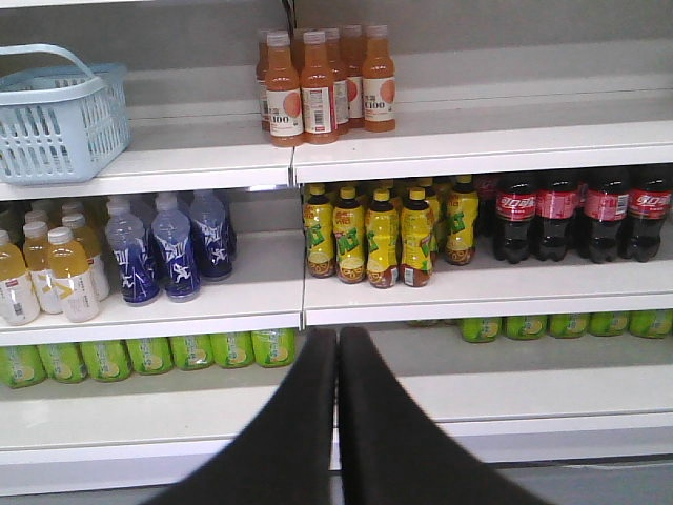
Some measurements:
Input: I need to know which of the point at (417, 36) and the point at (312, 461) is farther from the camera.
Output: point at (417, 36)
Input: Quick one: depth of the point at (103, 228) (mm)?
Output: 1118
Input: Is the point at (197, 229) at less than 830mm from the camera?
Output: No.
Input: distance from camera to the point at (611, 203) (mm)?
Output: 1048
Input: In three-dimensional space, how far apart are the point at (611, 203) and the point at (235, 344) (mm)?
Output: 869
Input: Estimate how far the point at (312, 461) lies from the point at (618, 431) in the physical scene. Use mm.
Output: 1256
Input: If I'm looking through this camera, how far away is the point at (235, 344) (mm)?
Output: 1226
